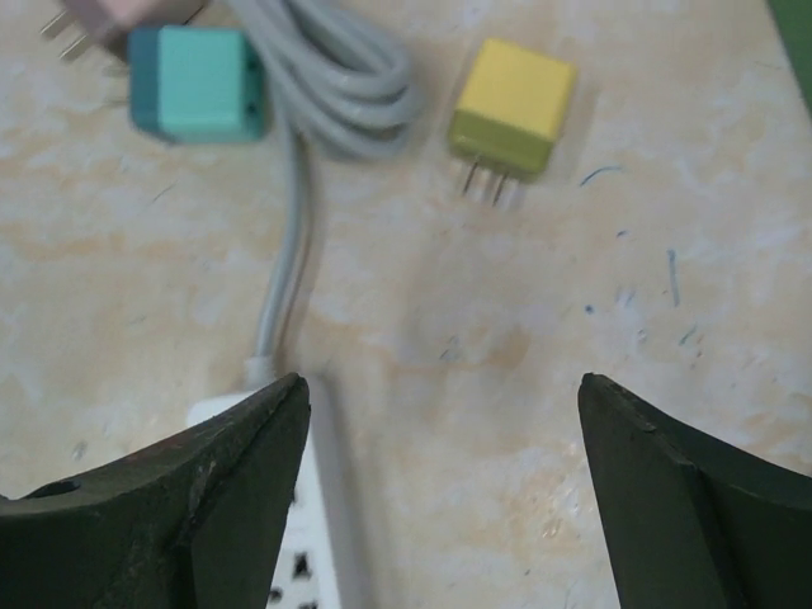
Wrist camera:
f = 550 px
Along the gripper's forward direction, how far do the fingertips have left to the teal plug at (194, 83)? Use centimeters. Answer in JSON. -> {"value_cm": 12}
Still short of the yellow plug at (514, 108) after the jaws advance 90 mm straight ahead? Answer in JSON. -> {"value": true}
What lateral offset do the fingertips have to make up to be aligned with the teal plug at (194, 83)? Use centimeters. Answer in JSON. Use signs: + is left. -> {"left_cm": 10}
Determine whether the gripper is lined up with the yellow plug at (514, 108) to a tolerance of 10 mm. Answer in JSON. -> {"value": false}
